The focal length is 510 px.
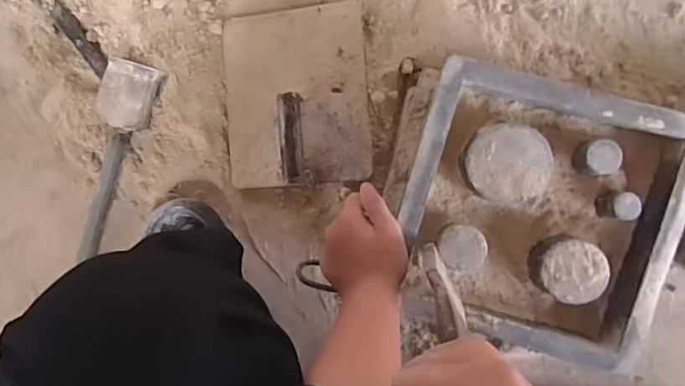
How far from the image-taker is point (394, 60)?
58.5 centimetres

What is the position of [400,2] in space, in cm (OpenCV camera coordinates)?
(6.2, -21.7, 58.7)

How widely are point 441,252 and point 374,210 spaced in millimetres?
74

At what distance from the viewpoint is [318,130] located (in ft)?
1.963

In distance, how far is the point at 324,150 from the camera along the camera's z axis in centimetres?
59.6

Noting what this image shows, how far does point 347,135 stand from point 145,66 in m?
0.242

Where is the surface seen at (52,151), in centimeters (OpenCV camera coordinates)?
(-36.9, -5.2, 59.5)

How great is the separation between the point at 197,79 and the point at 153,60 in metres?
0.057

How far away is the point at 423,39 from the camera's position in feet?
1.922

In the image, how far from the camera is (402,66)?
58.8cm

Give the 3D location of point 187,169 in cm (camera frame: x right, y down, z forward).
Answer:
(-18.8, -2.9, 59.4)

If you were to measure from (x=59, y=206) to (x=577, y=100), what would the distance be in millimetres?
585

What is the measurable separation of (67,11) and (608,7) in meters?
0.621

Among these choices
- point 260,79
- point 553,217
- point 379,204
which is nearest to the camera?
point 379,204

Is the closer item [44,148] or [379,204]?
[379,204]

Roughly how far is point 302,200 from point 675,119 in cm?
36.0

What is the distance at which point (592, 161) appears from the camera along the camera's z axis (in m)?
0.504

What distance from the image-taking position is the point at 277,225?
2.018 ft

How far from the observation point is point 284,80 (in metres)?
0.596

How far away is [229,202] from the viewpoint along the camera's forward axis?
2.003 feet

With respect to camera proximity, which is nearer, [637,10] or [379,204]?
[379,204]

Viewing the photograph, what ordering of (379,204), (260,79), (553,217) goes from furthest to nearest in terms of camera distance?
1. (260,79)
2. (553,217)
3. (379,204)

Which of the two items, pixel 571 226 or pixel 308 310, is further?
pixel 308 310
